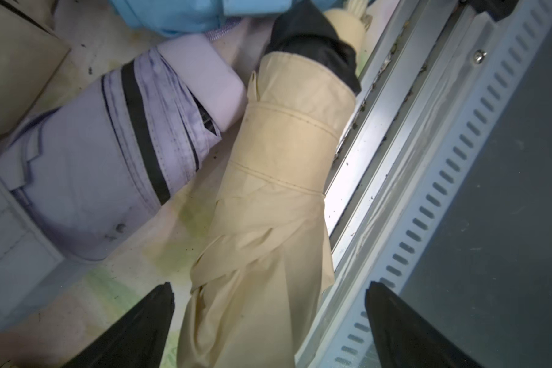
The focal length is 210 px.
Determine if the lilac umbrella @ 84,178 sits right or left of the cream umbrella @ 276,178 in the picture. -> left
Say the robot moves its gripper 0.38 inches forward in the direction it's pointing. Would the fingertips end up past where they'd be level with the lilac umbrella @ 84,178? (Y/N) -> N
